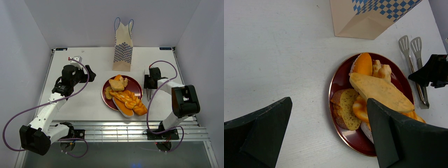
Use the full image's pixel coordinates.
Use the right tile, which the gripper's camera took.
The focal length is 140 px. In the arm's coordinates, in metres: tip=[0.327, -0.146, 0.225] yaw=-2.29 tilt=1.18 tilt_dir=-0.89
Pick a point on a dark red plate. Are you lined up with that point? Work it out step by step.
Dark red plate: pixel (336, 80)
Spot straight below the gripper: (298, 112)
Error right in the picture ≈ 0.096 m
Error up in the picture ≈ 0.089 m
Picture right, in the arm's axes = (cos(yaw), sin(yaw)) = (cos(-2.29), sin(-2.29)) = (-0.659, -0.752)
Picture up, in the arm's axes = (-sin(yaw), cos(yaw)) = (0.752, -0.659)
Move = error right × picture right + error up × picture up = 0.096 × (-0.659, -0.752) + 0.089 × (0.752, -0.659) = (0.004, -0.131) m
New position = tip + move = (0.327, -0.146) + (0.004, -0.131) = (0.331, -0.277) m
Distance to move = √(0.004² + (-0.131)²) = 0.131 m
Lined up (within 0.02 m)? 0.131 ≥ 0.02, so no
